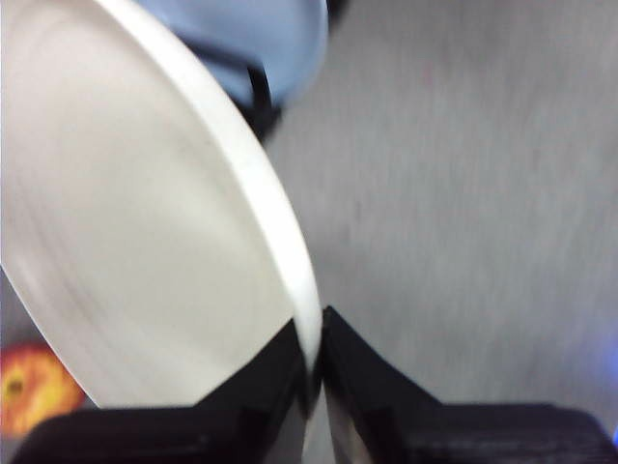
Out of the yellow plate at (126, 233) and the surface at (295, 56), the one further from the camera is the surface at (295, 56).
Out of the surface at (66, 95) and the surface at (178, 35), the one further from the camera is the surface at (178, 35).
Out of the surface at (532, 101) and the surface at (98, 378), the one further from the camera is the surface at (532, 101).
Out of the surface at (446, 100) and the surface at (154, 216), the one further from the camera is the surface at (446, 100).
A string stretched from the yellow plate at (126, 233) to the surface at (532, 101) would measure 38.3 cm.
The vector from the surface at (178, 35) to the surface at (66, 95) has a length of 28.6 cm.
The surface at (446, 100) and the surface at (295, 56) sit about 14.9 cm from each other.
